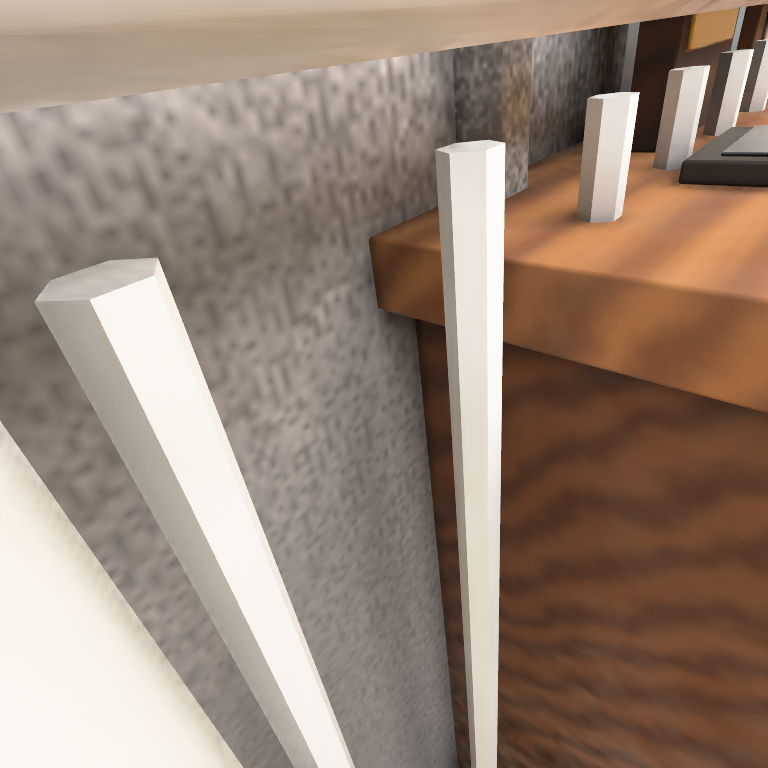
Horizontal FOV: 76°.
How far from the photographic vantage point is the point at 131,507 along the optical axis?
194 mm

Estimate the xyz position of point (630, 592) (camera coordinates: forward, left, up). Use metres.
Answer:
(0.289, -0.146, -0.123)

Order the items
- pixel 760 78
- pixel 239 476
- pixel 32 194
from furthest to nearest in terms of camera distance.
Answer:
1. pixel 760 78
2. pixel 32 194
3. pixel 239 476

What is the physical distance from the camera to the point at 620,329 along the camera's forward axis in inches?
7.20

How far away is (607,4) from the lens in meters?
0.15

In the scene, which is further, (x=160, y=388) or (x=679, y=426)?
(x=679, y=426)

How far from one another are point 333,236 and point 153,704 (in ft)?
0.63

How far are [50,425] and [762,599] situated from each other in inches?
12.29

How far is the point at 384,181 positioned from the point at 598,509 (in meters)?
0.21

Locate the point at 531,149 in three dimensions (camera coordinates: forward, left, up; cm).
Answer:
(34.1, -10.3, 16.4)

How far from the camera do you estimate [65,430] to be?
0.17 m

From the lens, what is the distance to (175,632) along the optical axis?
0.752 ft

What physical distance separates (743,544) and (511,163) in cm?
22.3

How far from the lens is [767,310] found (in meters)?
0.15

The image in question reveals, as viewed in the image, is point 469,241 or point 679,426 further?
point 679,426

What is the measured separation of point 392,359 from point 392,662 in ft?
0.92

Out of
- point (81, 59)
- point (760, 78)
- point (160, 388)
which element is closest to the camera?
point (81, 59)

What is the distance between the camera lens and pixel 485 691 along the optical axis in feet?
0.99

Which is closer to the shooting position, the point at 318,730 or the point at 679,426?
the point at 318,730

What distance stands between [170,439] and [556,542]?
283 millimetres

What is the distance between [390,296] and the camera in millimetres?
258

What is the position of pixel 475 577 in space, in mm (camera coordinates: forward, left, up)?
(240, -45, -95)

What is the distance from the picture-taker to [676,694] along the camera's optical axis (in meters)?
0.30
